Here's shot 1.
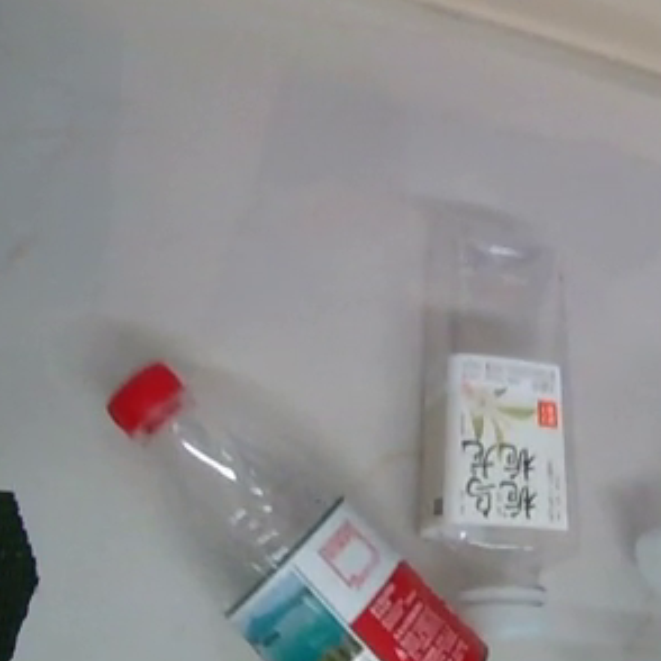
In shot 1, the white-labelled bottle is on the right.
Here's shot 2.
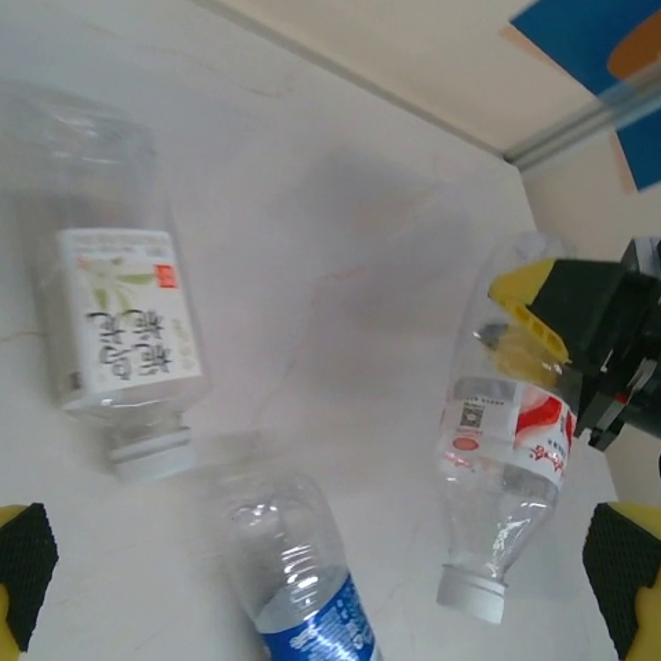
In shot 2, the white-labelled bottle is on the left.
